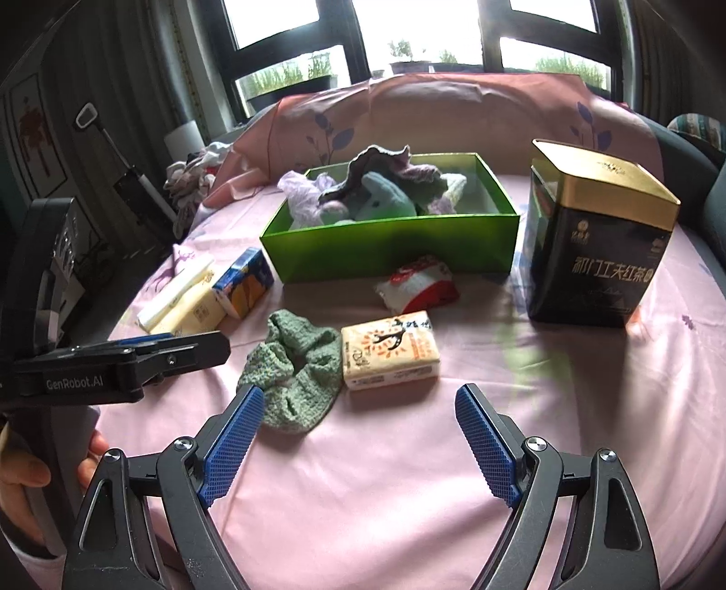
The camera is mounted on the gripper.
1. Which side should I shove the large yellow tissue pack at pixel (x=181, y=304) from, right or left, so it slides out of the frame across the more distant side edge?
Left
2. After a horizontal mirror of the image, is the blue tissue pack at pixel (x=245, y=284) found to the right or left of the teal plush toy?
Right
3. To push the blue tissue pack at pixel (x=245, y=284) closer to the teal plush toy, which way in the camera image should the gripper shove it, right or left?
Right
